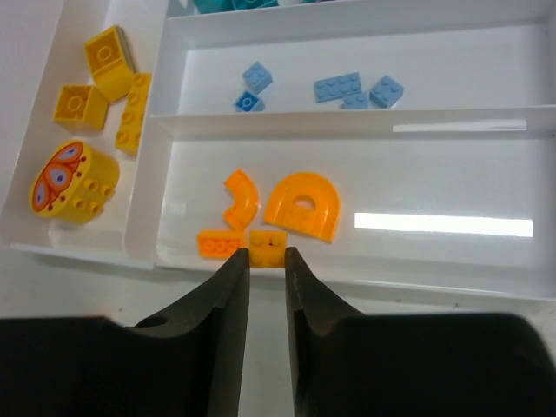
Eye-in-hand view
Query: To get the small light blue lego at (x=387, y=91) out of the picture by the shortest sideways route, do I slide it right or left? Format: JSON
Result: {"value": "right"}
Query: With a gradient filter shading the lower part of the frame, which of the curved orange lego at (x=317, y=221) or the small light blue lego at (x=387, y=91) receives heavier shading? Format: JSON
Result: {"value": "the curved orange lego"}
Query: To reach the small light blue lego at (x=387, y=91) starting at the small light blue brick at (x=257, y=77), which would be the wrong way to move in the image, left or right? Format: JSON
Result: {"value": "left"}
